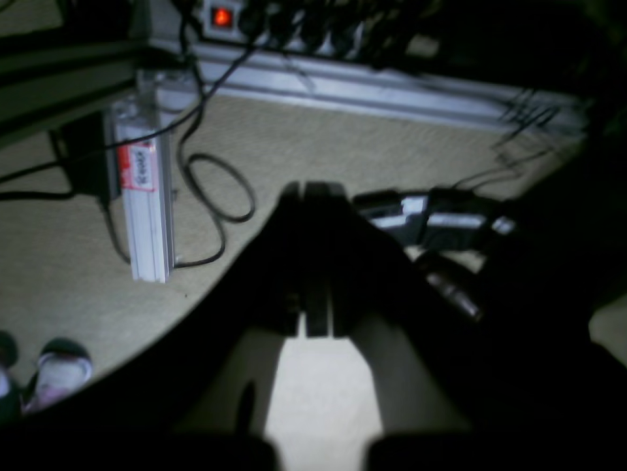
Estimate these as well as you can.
**Which has the larger depth value, the surface at column 374, row 132 or the carpet at pixel column 5, row 275? Reply in plain English.**
The carpet at pixel column 5, row 275 is the more distant one.

**is the camera less than 40 cm away from the surface at column 219, row 200**
No

**which is nearer, the surface at column 31, row 222 or the surface at column 464, row 57
Reply in plain English.**
It looks like the surface at column 464, row 57 is nearer.

**Distance from the surface at column 31, row 222 to the carpet at pixel column 5, row 275 in cm? Reply in plain English.**
Estimated: 17.2 cm.

